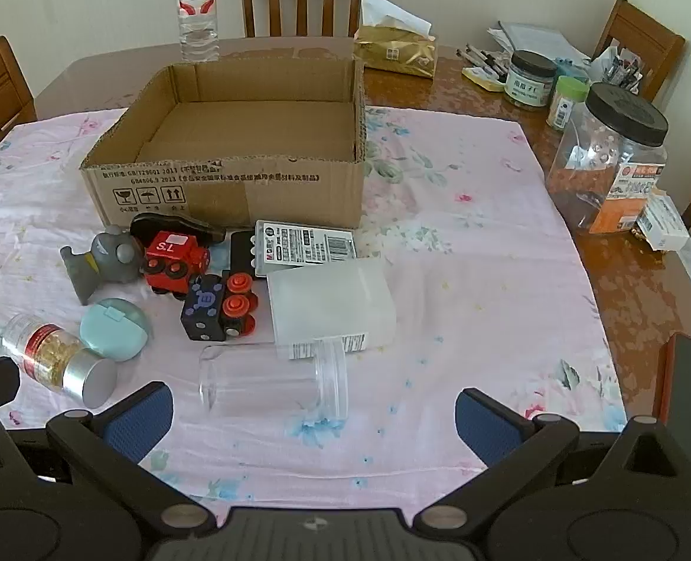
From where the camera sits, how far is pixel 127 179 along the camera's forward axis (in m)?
0.338

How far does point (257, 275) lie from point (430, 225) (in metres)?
0.169

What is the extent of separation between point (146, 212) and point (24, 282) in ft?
0.482

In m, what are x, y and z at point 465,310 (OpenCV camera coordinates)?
(0.097, 0.024, 0.346)

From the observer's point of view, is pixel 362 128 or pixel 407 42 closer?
pixel 362 128

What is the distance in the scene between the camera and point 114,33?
1209 millimetres

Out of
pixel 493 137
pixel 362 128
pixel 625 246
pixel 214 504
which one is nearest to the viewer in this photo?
pixel 214 504

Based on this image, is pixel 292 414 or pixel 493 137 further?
pixel 493 137

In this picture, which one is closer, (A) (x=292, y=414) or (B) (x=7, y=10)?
(A) (x=292, y=414)

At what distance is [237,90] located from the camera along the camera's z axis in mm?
520

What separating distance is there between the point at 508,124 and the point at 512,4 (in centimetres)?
103.4

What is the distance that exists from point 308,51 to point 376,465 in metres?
0.671

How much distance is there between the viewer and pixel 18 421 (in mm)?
252

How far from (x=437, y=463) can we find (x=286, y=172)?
243mm

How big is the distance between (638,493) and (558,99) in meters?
0.621

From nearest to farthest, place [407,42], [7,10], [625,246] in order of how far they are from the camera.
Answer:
[625,246] < [407,42] < [7,10]

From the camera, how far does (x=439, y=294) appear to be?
0.355m

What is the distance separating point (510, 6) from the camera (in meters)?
1.211

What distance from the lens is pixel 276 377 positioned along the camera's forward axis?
0.986 feet

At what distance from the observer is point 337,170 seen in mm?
339

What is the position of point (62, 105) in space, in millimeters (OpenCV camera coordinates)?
(-460, -293, 571)

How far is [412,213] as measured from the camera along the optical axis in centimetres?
41.5

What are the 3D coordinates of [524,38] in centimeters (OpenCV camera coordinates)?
(57.1, -75.6, 114.7)
